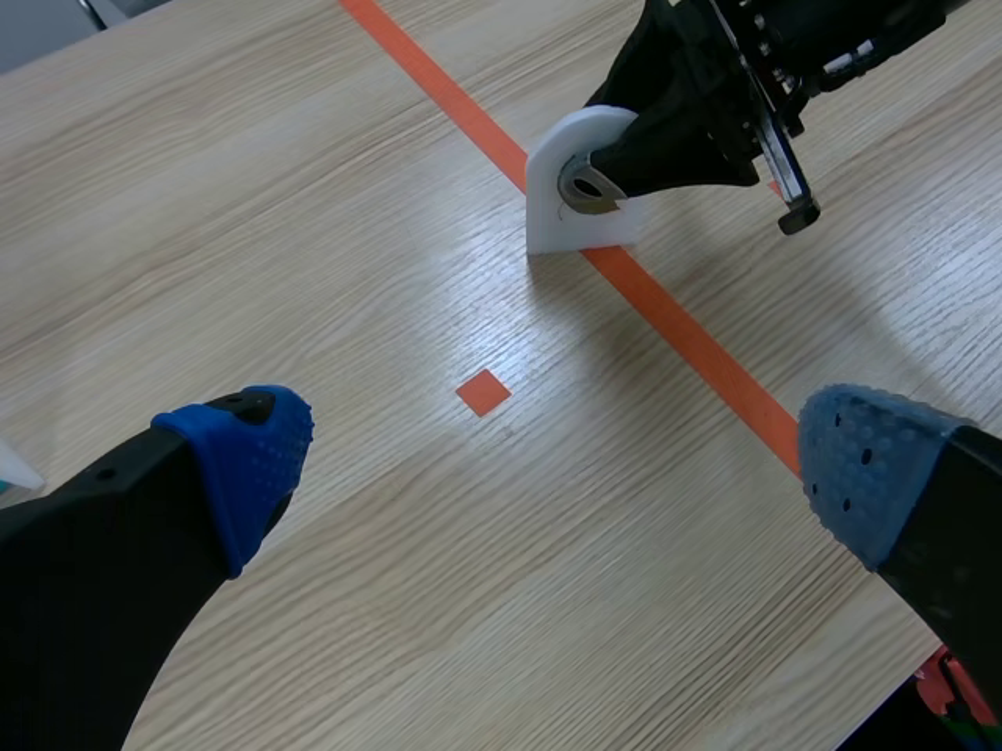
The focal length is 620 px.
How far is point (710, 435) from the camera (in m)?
0.294
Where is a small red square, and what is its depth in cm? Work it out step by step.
Location: (481, 391)
Edges: (469, 406), (496, 378)
Apparent size = sqrt((496 - 469)**2 + (406 - 378)**2) = 39 px
True size ~ 2.0 cm
Distance from the camera = focal length * true size / apparent size = 620 * 2.0 / 39 = 31.8 cm
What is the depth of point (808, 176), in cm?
35.7
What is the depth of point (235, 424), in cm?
8.9
